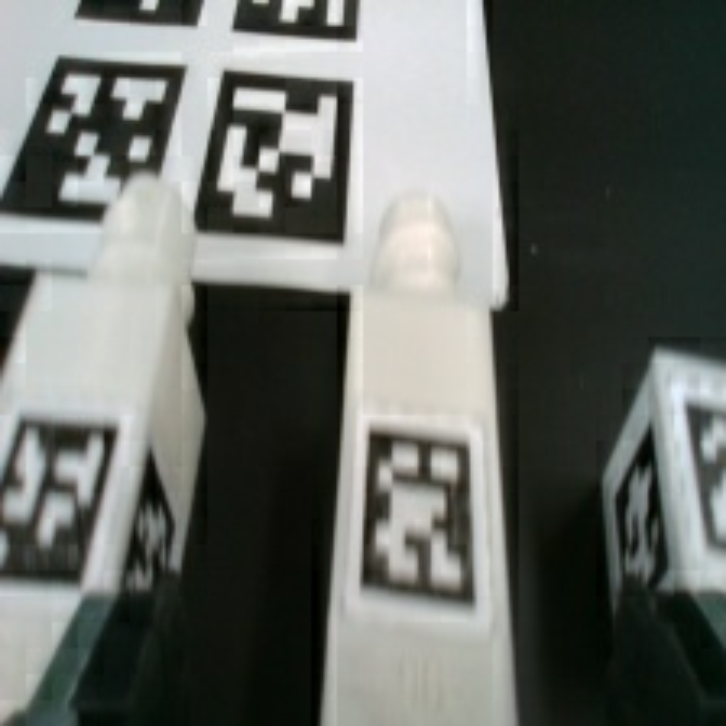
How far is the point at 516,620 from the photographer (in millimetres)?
118

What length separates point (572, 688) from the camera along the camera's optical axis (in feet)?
0.368

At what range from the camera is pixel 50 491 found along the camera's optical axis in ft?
0.307

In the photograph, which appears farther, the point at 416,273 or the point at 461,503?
the point at 416,273

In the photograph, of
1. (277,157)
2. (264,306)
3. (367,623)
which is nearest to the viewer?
(367,623)

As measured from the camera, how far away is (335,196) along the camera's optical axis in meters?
0.168

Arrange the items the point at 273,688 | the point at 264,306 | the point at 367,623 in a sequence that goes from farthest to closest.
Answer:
the point at 264,306, the point at 273,688, the point at 367,623

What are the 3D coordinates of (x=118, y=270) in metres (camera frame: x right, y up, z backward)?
(-0.057, 0.011, -0.117)

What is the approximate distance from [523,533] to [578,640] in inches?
0.70

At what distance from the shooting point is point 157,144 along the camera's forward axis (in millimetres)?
175

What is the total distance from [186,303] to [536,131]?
12.5cm

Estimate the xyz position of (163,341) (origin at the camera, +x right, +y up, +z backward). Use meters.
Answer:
(-0.043, 0.002, -0.108)

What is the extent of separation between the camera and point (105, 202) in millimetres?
164

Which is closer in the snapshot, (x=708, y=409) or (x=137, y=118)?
(x=708, y=409)

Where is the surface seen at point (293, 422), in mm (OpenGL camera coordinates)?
(-20, -10, -136)

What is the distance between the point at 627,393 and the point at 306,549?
0.297ft

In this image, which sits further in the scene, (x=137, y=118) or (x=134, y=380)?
(x=137, y=118)

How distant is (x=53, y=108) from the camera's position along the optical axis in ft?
0.590

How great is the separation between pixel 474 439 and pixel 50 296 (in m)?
0.091

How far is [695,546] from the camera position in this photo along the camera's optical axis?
9.3 centimetres

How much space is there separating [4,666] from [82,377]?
1.31 inches

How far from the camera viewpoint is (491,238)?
6.40 inches

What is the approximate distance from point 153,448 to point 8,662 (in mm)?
32
